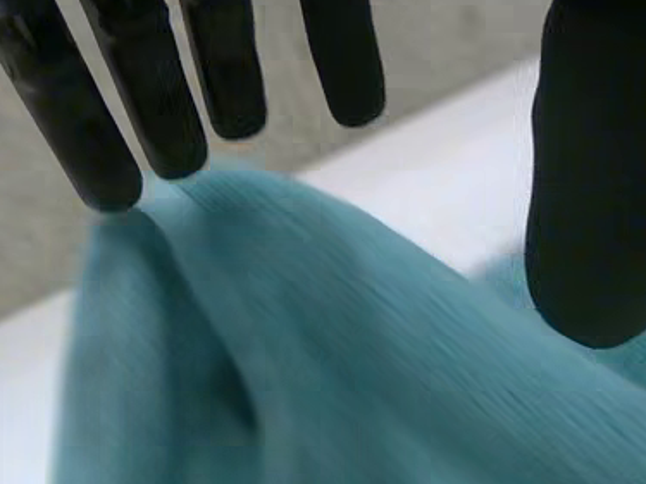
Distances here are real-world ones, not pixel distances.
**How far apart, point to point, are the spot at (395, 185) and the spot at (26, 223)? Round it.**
about 0.35 m

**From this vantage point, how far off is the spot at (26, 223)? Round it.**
about 0.64 m

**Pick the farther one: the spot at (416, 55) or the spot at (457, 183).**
the spot at (416, 55)

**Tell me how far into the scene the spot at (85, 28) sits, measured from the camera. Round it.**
about 0.62 m

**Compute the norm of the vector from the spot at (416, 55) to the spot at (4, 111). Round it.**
about 0.42 m

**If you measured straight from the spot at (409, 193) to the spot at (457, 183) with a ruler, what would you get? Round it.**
about 0.04 m

